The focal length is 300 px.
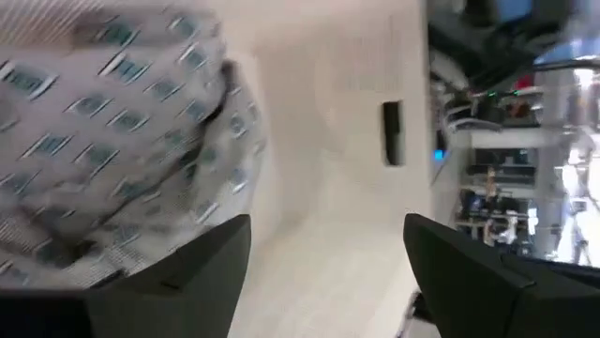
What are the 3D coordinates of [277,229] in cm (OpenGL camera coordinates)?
(-3.7, -8.5, -44.8)

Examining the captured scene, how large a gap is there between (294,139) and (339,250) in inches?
6.50

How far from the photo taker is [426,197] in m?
0.372

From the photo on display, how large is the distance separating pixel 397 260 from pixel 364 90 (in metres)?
0.209

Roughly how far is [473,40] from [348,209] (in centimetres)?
29.5

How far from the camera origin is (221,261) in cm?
7.8

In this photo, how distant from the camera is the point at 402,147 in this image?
36.7 centimetres

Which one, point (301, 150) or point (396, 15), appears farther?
point (301, 150)

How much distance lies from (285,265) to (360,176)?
14.9 cm

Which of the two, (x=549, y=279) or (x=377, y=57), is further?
(x=377, y=57)

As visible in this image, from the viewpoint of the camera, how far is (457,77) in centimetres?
47.9

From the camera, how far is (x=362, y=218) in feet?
1.365

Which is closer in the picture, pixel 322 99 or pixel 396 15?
pixel 396 15

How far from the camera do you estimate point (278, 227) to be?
450 mm

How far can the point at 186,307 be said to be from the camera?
0.198ft

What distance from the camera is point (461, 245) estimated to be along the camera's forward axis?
80mm

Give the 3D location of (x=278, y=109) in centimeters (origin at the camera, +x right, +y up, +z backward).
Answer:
(-3.3, 8.7, -42.2)
